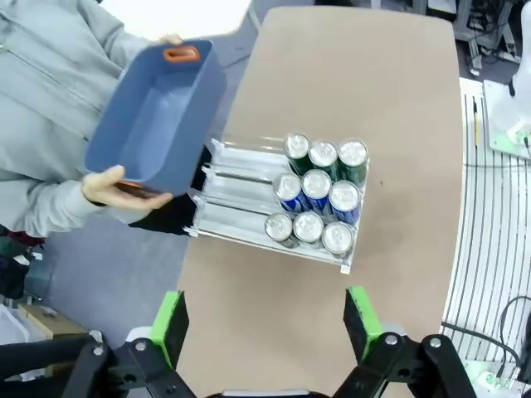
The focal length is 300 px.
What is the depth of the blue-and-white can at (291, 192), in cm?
55.0
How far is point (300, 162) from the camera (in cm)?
55.0
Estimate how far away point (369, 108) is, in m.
0.67
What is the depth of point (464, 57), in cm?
150.5
